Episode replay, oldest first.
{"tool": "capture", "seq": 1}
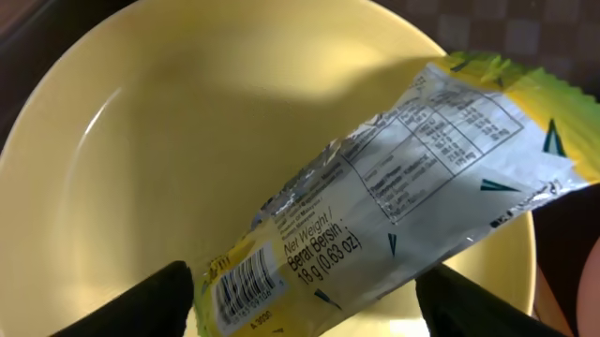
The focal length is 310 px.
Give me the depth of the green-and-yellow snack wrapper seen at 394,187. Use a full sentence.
The green-and-yellow snack wrapper seen at 394,187 is at a depth of 7.9 cm.
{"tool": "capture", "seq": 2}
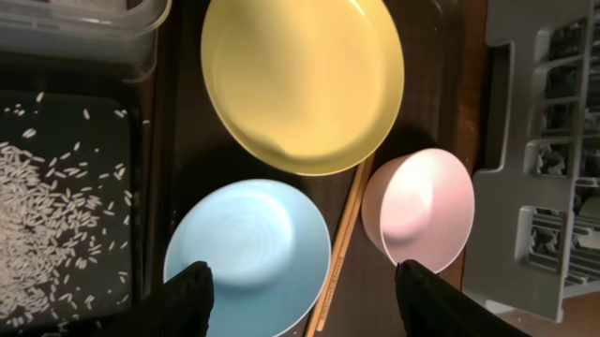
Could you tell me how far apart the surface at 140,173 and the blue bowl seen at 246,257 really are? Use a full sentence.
As the crow flies, the surface at 140,173 to the blue bowl seen at 246,257 is 10.7 cm.
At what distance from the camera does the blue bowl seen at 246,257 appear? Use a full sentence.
The blue bowl seen at 246,257 has a depth from the camera of 25.6 cm.
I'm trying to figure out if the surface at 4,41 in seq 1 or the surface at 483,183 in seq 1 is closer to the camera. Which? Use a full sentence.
Weighing the surface at 4,41 in seq 1 against the surface at 483,183 in seq 1 for camera distance, the nearer is the surface at 483,183 in seq 1.
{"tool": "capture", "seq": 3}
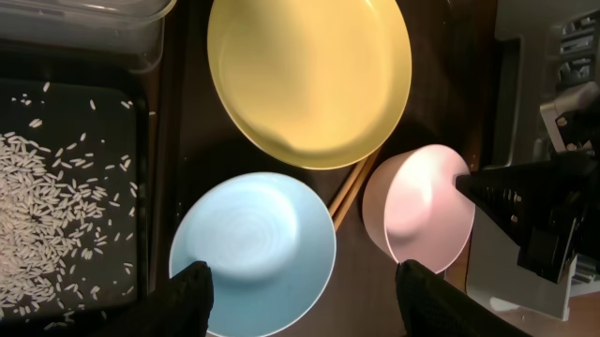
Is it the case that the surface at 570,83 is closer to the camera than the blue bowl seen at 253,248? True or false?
false
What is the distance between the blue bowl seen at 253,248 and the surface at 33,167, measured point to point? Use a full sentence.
A straight line from the blue bowl seen at 253,248 to the surface at 33,167 would be 16.1 cm long.
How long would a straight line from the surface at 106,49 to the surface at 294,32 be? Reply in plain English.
Straight-line distance, the surface at 106,49 to the surface at 294,32: 14.1 cm.
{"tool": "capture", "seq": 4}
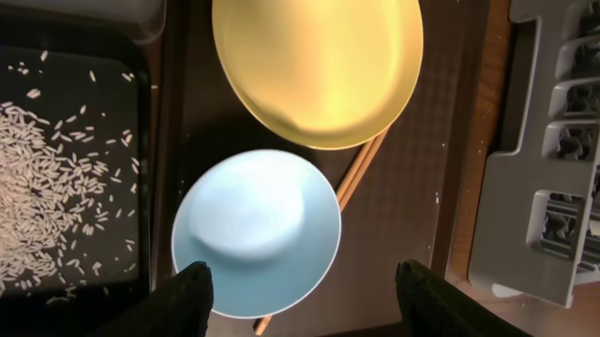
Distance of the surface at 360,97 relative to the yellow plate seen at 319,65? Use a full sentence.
The actual distance between the yellow plate seen at 319,65 and the surface at 360,97 is close to 4.8 cm.
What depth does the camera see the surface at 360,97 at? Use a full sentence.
Along the camera's viewing axis, the surface at 360,97 is 27.6 cm out.
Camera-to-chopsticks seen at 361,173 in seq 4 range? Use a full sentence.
The range from the camera to the chopsticks seen at 361,173 in seq 4 is 28.8 cm.
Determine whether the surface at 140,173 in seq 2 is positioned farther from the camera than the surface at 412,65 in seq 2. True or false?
false
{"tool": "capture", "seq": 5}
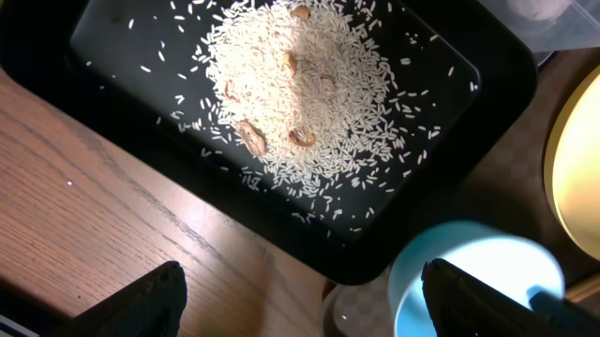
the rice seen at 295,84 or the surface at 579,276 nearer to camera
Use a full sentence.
Depth-wise, of the rice seen at 295,84 and the surface at 579,276, the nearer is the rice seen at 295,84.
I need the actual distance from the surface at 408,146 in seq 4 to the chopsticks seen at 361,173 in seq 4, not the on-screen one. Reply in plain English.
Straight-line distance, the surface at 408,146 in seq 4 to the chopsticks seen at 361,173 in seq 4: 6.3 cm.
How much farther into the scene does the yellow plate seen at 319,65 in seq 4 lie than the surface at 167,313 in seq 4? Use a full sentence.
The depth of the yellow plate seen at 319,65 in seq 4 exceeds that of the surface at 167,313 in seq 4 by 18.7 cm.
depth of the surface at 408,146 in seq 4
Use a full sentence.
Judging by eye, the surface at 408,146 in seq 4 is 31.0 cm from the camera.
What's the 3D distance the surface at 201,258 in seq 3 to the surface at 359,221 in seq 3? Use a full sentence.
As the crow flies, the surface at 201,258 in seq 3 to the surface at 359,221 in seq 3 is 15.0 cm.
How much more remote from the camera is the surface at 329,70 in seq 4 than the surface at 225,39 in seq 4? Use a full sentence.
The distance from the camera to the surface at 329,70 in seq 4 exceeds that to the surface at 225,39 in seq 4 by 3.9 cm.
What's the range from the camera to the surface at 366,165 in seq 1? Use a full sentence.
The surface at 366,165 in seq 1 lies at roughly 8.5 cm from the camera.
